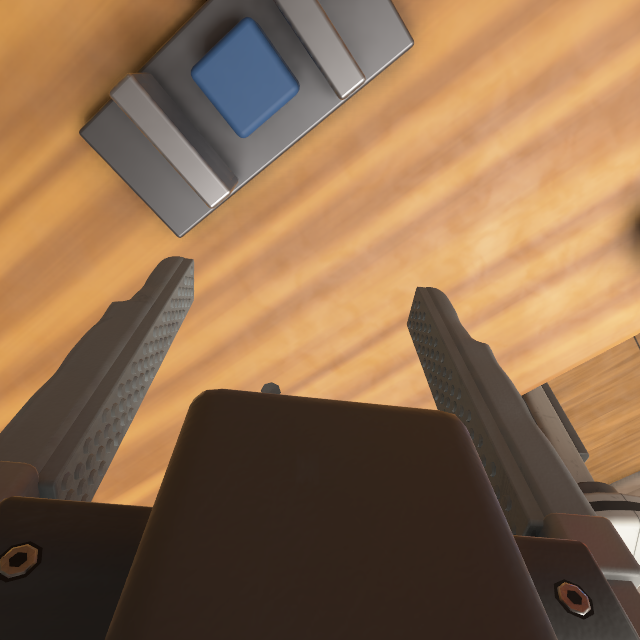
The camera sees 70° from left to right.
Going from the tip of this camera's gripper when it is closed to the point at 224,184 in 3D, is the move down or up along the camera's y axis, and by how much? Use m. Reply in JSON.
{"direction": "up", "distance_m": 0.080}

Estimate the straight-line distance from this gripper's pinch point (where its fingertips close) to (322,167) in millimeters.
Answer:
212

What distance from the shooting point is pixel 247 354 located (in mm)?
434

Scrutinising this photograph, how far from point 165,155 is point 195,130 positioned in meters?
0.04

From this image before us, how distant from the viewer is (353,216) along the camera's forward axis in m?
0.37

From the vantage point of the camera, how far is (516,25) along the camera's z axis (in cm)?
30.8

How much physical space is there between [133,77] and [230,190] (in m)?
0.08

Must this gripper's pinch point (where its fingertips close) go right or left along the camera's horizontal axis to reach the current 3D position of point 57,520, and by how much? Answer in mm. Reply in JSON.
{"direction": "left", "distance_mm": 27}

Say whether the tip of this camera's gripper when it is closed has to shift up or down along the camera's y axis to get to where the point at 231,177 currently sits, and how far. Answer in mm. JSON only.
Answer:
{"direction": "up", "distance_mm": 91}

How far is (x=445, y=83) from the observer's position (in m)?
0.32

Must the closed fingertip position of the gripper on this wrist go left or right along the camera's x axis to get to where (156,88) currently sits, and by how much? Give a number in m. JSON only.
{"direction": "left", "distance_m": 0.100}

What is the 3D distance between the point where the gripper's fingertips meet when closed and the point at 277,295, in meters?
0.24

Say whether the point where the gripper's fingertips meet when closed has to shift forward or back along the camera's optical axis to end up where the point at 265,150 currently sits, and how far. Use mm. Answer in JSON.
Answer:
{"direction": "forward", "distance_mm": 159}

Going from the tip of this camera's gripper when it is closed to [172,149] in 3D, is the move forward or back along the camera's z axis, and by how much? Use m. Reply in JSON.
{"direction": "forward", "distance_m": 0.120}

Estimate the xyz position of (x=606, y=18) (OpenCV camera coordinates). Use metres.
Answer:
(0.194, -0.204, 0.306)

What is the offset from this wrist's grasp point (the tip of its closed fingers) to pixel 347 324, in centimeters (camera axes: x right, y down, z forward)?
(3.1, 1.4, 25.1)

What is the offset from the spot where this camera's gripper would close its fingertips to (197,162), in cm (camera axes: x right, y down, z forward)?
(-7.3, -9.1, 12.4)

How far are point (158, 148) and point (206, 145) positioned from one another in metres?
0.04

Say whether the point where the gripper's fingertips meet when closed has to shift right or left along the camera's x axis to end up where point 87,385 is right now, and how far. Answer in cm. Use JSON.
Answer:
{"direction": "left", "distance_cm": 4.3}

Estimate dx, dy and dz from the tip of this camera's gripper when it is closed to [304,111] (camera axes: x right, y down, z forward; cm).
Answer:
(-0.5, -13.5, 14.7)
